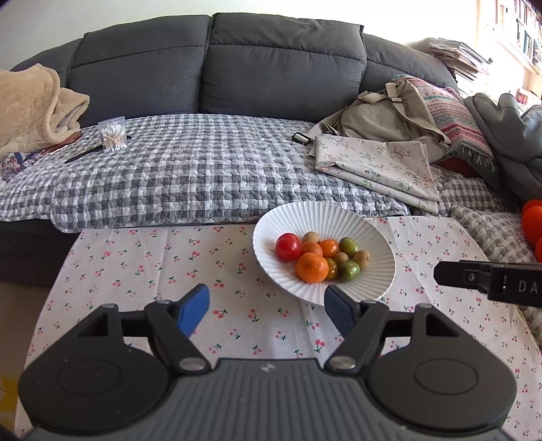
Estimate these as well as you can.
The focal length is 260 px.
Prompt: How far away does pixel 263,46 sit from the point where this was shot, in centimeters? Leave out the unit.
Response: 76.4

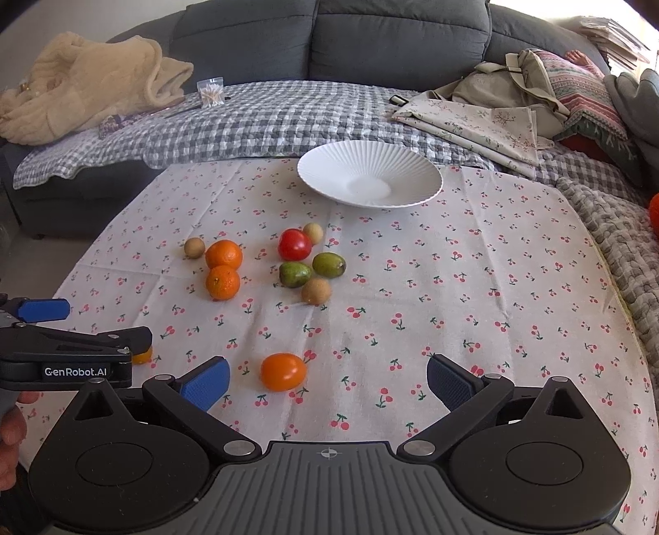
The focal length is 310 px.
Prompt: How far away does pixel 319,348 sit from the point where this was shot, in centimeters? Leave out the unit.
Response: 27.5

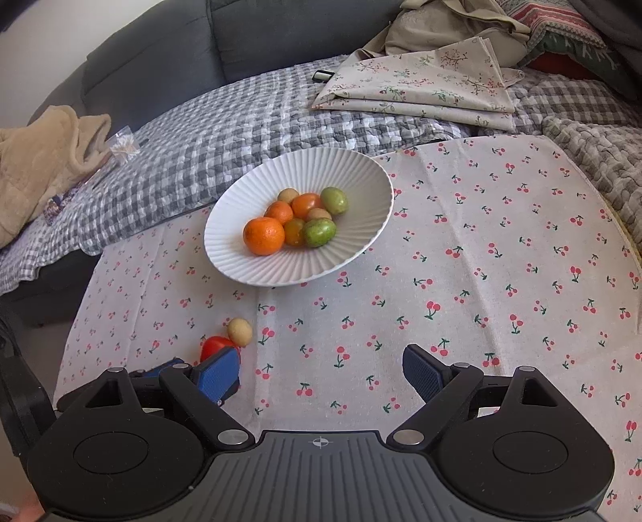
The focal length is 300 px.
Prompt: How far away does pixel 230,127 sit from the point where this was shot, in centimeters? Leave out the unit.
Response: 45.3

